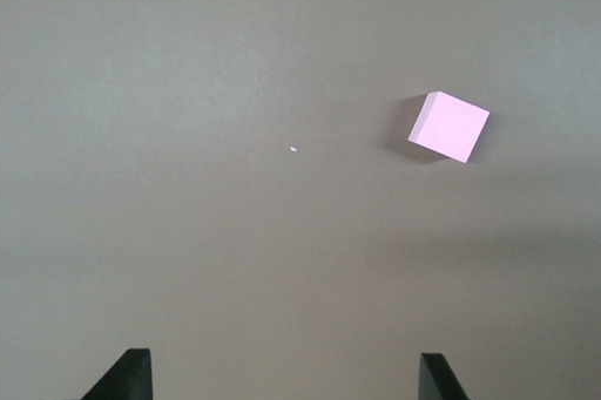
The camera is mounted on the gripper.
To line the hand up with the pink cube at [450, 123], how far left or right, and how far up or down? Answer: Right: 15.5cm, then up: 12.0cm.
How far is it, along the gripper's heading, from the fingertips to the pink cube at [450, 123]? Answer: 33.5cm.
